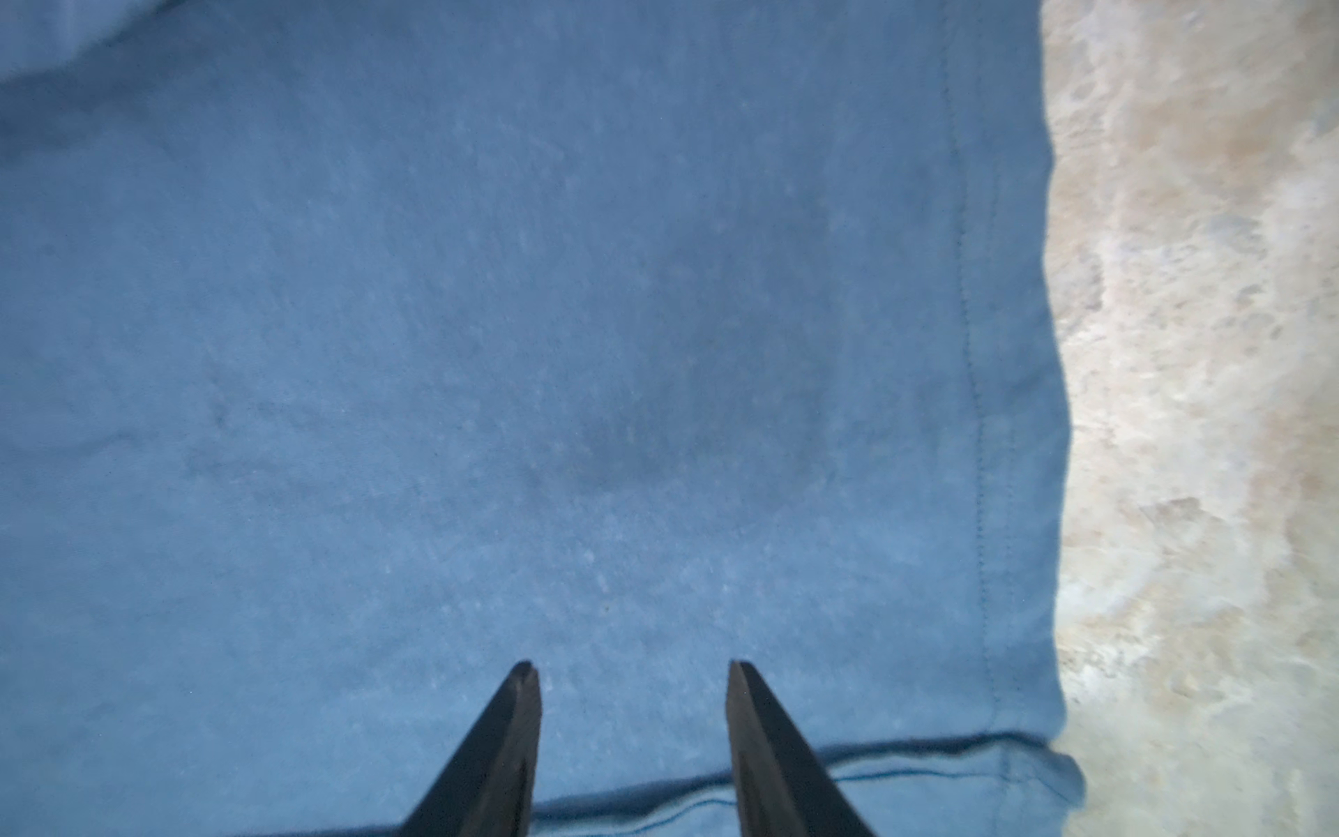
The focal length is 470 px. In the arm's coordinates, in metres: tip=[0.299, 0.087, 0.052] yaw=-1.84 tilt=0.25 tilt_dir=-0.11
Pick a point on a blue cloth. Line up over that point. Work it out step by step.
Blue cloth: pixel (527, 329)
Where the gripper would land: (651, 574)
Gap right in the picture ≈ -0.032 m
Gap up in the picture ≈ 0.065 m
Picture right, in the arm's axes = (cos(yaw), sin(yaw)) = (cos(-1.84), sin(-1.84)) = (-0.266, -0.964)
Picture up, in the arm's axes = (-sin(yaw), cos(yaw)) = (0.964, -0.266)
Move = gap right × picture right + gap up × picture up = -0.032 × (-0.266, -0.964) + 0.065 × (0.964, -0.266) = (0.071, 0.014) m
Goal = tip + move = (0.299, 0.087) + (0.071, 0.014) = (0.370, 0.101) m
Length of the move = √(0.071² + 0.014²) = 0.072 m
Already lined up (within 0.02 m)? 0.072 ≥ 0.02, so no
